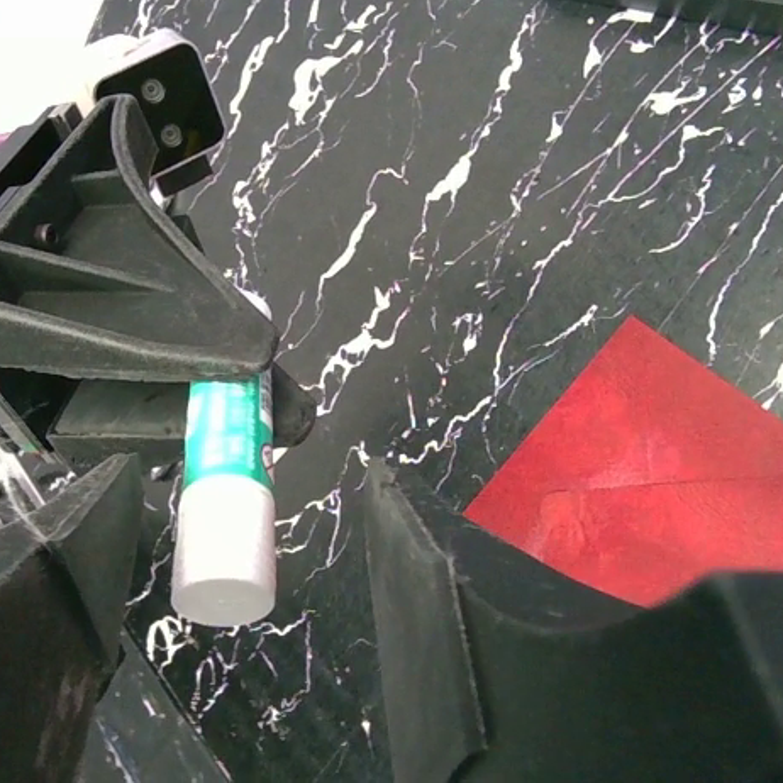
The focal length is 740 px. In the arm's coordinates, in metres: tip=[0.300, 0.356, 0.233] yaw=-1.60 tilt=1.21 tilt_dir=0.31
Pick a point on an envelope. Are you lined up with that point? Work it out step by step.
Envelope: pixel (663, 487)
Where the gripper would land if lowered straight down: (248, 470)
Gap right in the image ≈ 0.027 m
Gap up in the image ≈ 0.005 m, ignoring height (the point only appears below the landing spot because of the viewpoint)
Image right, in the arm's axes = (cos(yaw), sin(yaw)) = (cos(-1.60), sin(-1.60)) = (-0.029, -1.000)
Image up, in the arm's axes = (-sin(yaw), cos(yaw)) = (1.000, -0.029)
Move = gap right · image right + gap up · image up = 0.027 · (-0.029, -1.000) + 0.005 · (1.000, -0.029) = (0.004, -0.027) m
New position = tip + move = (0.300, 0.356) + (0.004, -0.027) = (0.304, 0.329) m
Length of the move = √(0.004² + (-0.027)²) = 0.027 m
Lined up (within 0.02 m)? 0.027 ≥ 0.02, so no
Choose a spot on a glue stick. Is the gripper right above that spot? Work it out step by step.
Glue stick: pixel (224, 561)
Where the gripper would land if lowered straight down: (248, 470)
Gap right in the image ≈ 0.005 m, ignoring height (the point only appears left of the landing spot because of the viewpoint)
Gap up in the image ≈ -0.018 m
Image right, in the arm's axes = (cos(yaw), sin(yaw)) = (cos(-1.60), sin(-1.60)) = (-0.029, -1.000)
Image up, in the arm's axes = (-sin(yaw), cos(yaw)) = (1.000, -0.029)
Move = gap right · image right + gap up · image up = 0.005 · (-0.029, -1.000) + (-0.018) · (1.000, -0.029) = (-0.018, -0.004) m
New position = tip + move = (0.300, 0.356) + (-0.018, -0.004) = (0.282, 0.352) m
Length of the move = √((-0.018)² + (-0.004)²) = 0.018 m
Lined up (within 0.02 m)? 0.018 < 0.02, so yes
